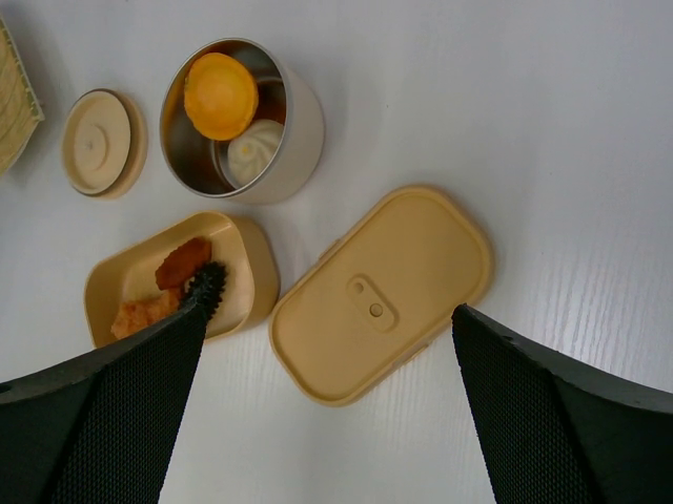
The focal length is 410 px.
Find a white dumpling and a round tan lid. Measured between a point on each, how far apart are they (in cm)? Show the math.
White dumpling: at (250, 151), depth ~ 30.9 cm
Round tan lid: at (97, 135), depth ~ 42.0 cm
Gap across the image ~ 18.8 cm
Depth gap = 42.0 - 30.9 = 11.1 cm
Straight-line distance = sqrt(gap across the image**2 + depth gap**2) = sqrt(18.8**2 + 11.1**2) = 21.8 cm
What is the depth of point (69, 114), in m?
0.431
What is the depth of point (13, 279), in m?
0.492
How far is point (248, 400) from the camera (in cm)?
35.8
